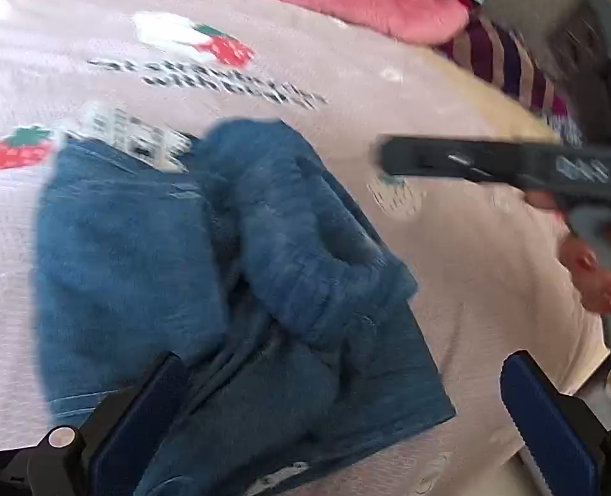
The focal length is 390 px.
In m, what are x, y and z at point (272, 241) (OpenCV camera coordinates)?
(-0.013, -0.003, 0.155)

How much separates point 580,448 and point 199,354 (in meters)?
0.123

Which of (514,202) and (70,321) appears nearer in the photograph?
(70,321)

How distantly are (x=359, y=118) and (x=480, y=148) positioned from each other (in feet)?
0.943

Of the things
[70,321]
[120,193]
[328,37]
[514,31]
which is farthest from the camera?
[514,31]

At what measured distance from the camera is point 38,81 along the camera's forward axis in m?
0.264

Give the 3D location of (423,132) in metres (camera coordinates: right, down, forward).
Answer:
(0.140, -0.141, 0.442)

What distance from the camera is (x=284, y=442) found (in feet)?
0.456

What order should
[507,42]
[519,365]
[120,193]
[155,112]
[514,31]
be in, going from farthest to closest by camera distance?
[514,31] > [507,42] > [155,112] > [120,193] > [519,365]

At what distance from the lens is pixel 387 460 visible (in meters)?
0.182

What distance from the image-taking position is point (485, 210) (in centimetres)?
36.2

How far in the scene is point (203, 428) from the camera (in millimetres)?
125

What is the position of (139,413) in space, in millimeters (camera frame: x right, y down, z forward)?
(-41, 40, 84)

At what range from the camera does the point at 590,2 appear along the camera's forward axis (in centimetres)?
11.8

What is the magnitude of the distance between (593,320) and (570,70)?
0.302 meters

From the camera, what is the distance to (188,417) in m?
0.125

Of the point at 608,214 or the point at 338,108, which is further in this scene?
the point at 338,108

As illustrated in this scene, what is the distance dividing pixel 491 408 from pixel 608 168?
7.10 inches

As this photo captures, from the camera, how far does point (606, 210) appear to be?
14.9 cm

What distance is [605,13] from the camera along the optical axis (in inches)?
4.51

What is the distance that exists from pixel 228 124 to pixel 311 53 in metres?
0.320

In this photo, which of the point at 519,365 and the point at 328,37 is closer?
the point at 519,365

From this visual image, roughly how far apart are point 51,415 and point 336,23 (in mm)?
728
